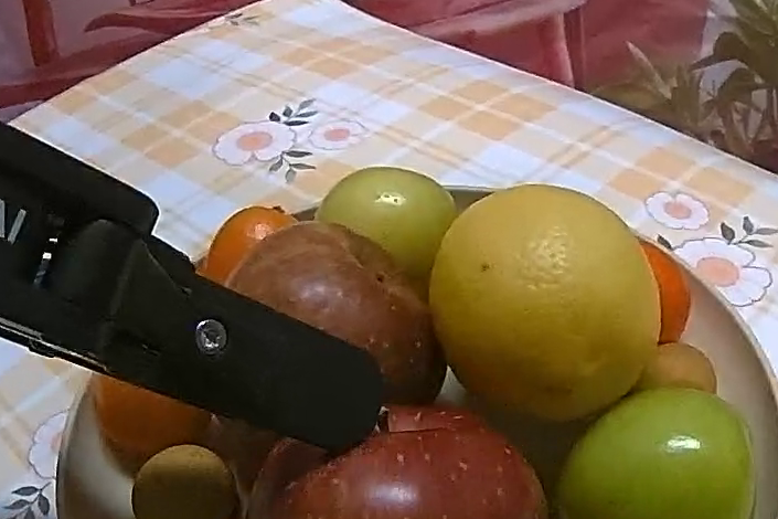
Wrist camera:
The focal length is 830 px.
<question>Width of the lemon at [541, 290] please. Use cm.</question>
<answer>5.6 cm.</answer>
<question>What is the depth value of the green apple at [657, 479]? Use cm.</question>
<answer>17.4 cm.</answer>
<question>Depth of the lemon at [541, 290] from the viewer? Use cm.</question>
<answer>18.1 cm.</answer>
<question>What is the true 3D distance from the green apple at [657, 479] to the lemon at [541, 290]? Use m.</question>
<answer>0.049 m.</answer>
